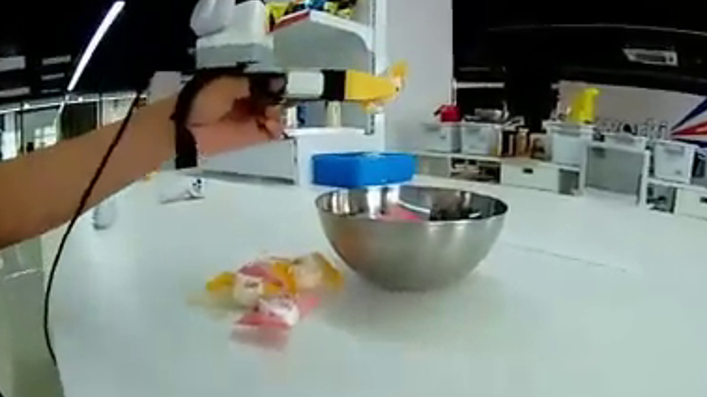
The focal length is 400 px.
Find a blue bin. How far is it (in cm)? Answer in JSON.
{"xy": [337, 169], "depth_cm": 110.1}
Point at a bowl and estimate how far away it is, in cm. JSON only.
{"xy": [403, 235], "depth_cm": 32.4}
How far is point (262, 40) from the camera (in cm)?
31.6
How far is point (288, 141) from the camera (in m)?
1.129
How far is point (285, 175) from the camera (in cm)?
117.7
